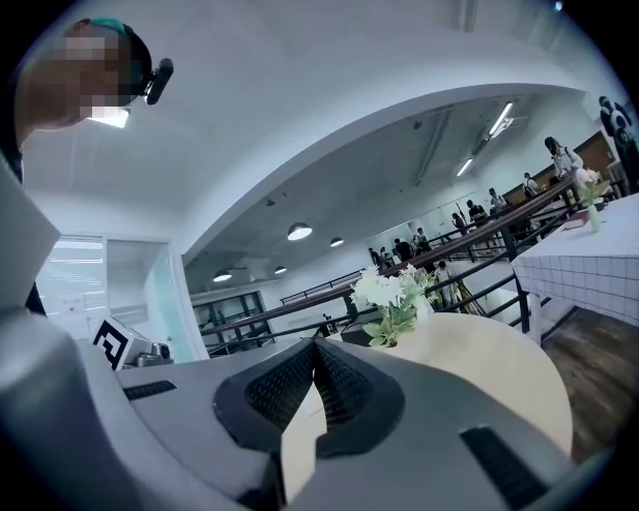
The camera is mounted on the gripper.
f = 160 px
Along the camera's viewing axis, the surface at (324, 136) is 3.7 ft out.
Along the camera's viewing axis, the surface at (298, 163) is 4.3 ft out.
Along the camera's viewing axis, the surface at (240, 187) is 4.7 ft out.
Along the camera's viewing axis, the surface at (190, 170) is 5.5 ft out.
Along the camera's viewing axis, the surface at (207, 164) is 5.4 ft out.
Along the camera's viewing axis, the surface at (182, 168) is 5.2 ft out.
